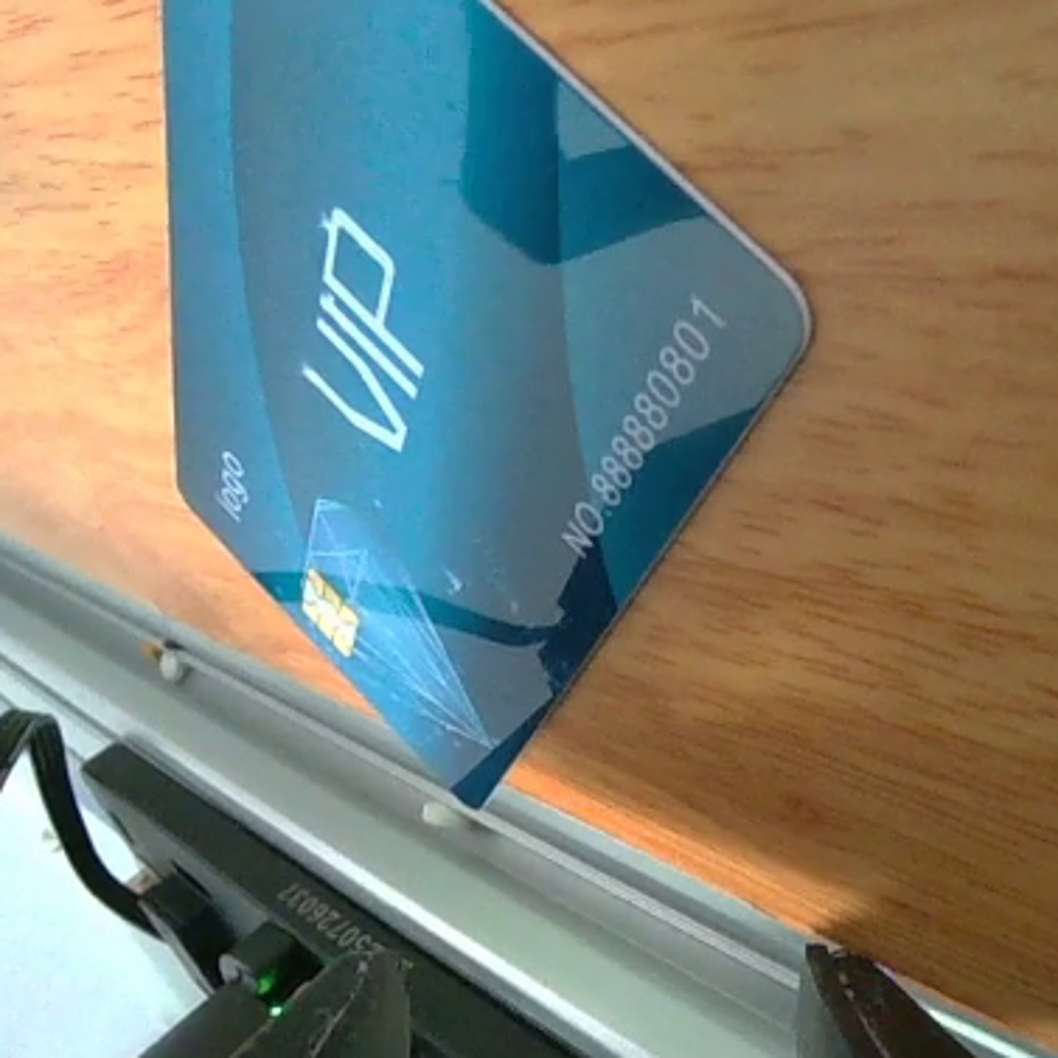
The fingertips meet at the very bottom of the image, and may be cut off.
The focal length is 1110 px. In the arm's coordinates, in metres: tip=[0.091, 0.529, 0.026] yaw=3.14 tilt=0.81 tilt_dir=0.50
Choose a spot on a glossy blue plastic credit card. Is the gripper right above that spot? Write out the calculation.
Glossy blue plastic credit card: at (475, 346)
Spot straight below the gripper: (705, 905)
Offset right in the picture ≈ -0.023 m
Offset up in the picture ≈ 0.050 m
Picture right, in the arm's axes = (cos(yaw), sin(yaw)) = (cos(3.14), sin(3.14)) = (-1.000, 0.002)
Picture up, in the arm's axes = (-sin(yaw), cos(yaw)) = (-0.002, -1.000)
Move = offset right · picture right + offset up · picture up = -0.023 · (-1.000, 0.002) + 0.050 · (-0.002, -1.000) = (0.023, -0.050) m
New position = tip + move = (0.091, 0.529) + (0.023, -0.050) = (0.114, 0.479) m
Distance to move = √(0.023² + (-0.050)²) = 0.055 m
Lined up (within 0.02 m)? 0.055 ≥ 0.02, so no
